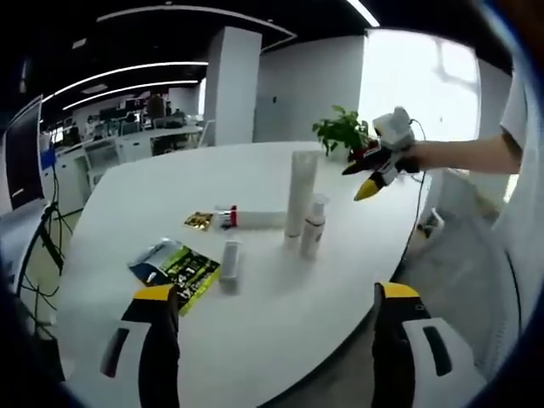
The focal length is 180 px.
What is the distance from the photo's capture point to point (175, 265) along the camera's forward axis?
27.1cm

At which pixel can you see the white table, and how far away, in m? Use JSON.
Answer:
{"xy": [254, 289], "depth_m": 0.259}

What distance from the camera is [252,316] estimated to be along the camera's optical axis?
216mm

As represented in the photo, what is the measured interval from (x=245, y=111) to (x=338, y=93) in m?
1.594

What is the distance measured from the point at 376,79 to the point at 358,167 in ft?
8.134

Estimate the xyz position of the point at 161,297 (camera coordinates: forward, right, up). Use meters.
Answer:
(0.075, -0.063, -0.052)

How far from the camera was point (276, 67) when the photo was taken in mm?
2895

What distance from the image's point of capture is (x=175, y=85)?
4.177 meters

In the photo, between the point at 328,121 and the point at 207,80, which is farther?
the point at 207,80

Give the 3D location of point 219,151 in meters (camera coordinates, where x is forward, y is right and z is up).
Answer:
(1.018, -0.338, 0.315)

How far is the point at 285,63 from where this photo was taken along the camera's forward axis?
107.39 inches

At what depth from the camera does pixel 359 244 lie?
0.377m

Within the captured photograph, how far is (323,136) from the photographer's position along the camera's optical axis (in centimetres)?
107.6

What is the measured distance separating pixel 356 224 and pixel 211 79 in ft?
10.522

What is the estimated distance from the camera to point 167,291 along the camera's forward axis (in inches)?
3.28

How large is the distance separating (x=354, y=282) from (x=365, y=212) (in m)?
0.292

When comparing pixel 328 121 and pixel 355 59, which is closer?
pixel 328 121

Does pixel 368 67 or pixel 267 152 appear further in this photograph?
pixel 368 67
